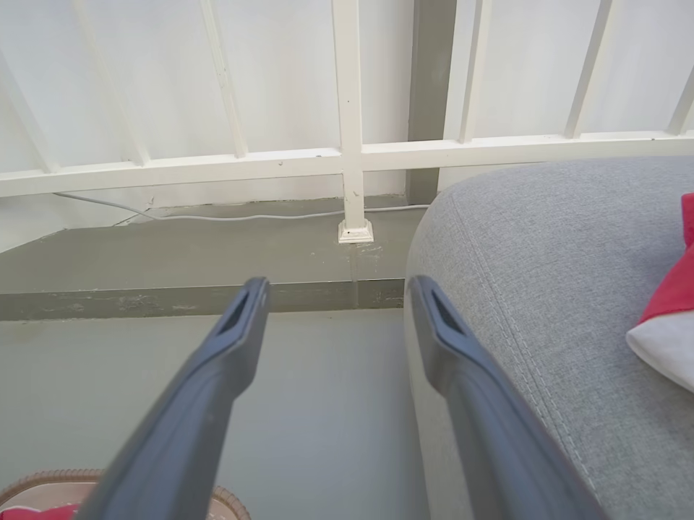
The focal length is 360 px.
**Question:** depth of the spot at (x=598, y=434)
(Unit: cm)
**Answer:** 16.4

**Question:** Figure out whether the spot at (x=645, y=145) or the spot at (x=46, y=110) is nearer the camera.
**Answer:** spot at (x=645, y=145)

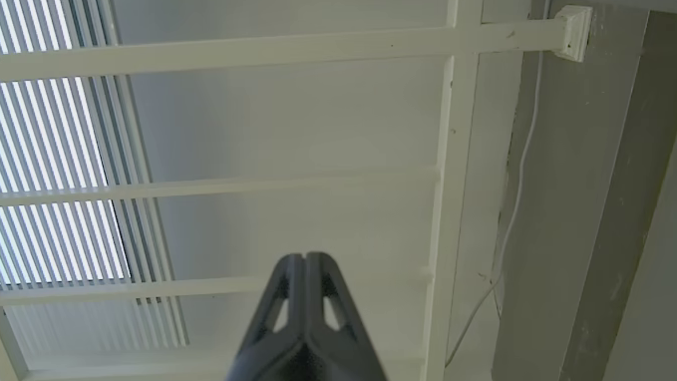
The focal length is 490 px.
**Question:** depth of the spot at (x=293, y=13)
(Unit: cm)
**Answer:** 90.3

**Question:** Figure out whether the spot at (x=64, y=357) or the spot at (x=581, y=158) is nearer the camera.
**Answer:** spot at (x=581, y=158)

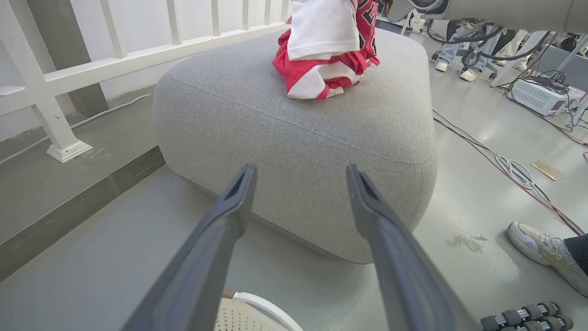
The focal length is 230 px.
**Question:** depth of the spot at (x=151, y=13)
(Unit: cm)
**Answer:** 77.5

**Question:** Figure out whether the spot at (x=403, y=236) or the spot at (x=81, y=97) is nearer the camera.
**Answer:** spot at (x=403, y=236)

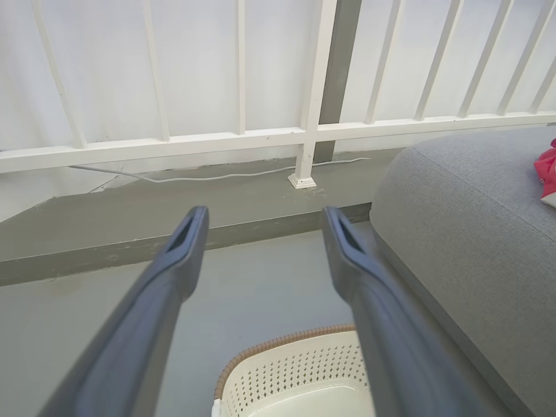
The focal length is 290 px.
**Question:** depth of the spot at (x=265, y=53)
(Unit: cm)
**Answer:** 85.2

**Question:** Figure out whether the spot at (x=6, y=39) or the spot at (x=537, y=14) is nearer the camera.
**Answer:** spot at (x=6, y=39)

